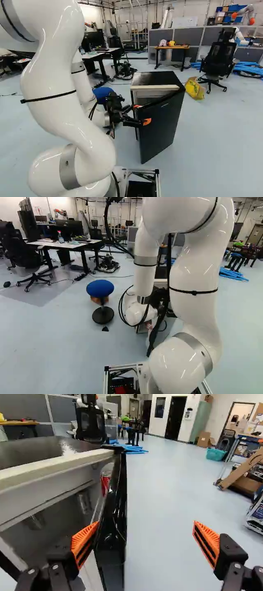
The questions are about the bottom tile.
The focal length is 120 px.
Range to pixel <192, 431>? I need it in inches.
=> Depth: 235.1 inches.
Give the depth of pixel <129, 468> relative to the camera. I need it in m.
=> I'd say 2.571 meters.
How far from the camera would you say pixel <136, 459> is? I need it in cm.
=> About 316.6 centimeters from the camera.
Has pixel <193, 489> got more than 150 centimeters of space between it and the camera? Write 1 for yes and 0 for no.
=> 1
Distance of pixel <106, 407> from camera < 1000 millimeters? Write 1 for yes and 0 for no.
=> 0
